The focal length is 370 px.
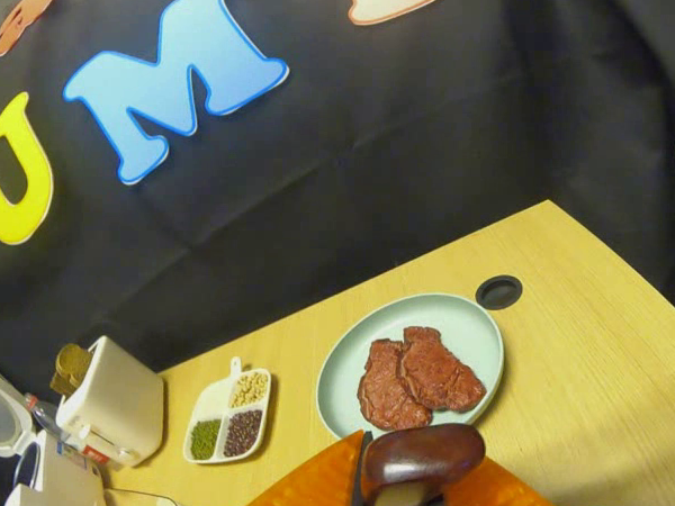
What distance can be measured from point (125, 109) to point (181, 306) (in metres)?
0.439

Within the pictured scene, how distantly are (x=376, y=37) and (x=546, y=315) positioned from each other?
501 millimetres

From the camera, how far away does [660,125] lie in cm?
35.3

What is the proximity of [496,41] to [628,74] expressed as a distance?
0.725ft

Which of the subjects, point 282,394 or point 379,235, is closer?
point 282,394

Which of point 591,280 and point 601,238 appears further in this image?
point 601,238

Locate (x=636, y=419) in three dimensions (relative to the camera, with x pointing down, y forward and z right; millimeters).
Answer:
(136, 167, 214)

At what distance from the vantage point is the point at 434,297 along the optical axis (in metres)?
0.390

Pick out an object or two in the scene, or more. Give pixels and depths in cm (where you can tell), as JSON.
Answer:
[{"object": "pale wooden table", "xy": [627, 398], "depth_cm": 18.6}, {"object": "pale green plate", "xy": [471, 325], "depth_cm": 33.9}, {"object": "wooden spoon", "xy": [423, 457]}]

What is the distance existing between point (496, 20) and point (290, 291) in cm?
65.3

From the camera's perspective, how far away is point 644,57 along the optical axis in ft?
1.005

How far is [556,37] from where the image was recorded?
1.327ft

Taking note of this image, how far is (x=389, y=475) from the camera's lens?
0.248ft

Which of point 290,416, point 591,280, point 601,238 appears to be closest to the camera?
point 591,280

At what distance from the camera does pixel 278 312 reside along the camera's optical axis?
2.240ft

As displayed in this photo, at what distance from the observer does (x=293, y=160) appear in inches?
21.92

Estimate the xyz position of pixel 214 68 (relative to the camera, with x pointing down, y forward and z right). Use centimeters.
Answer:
(-33.8, 48.7, -21.0)

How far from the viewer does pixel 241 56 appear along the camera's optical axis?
48.1 centimetres
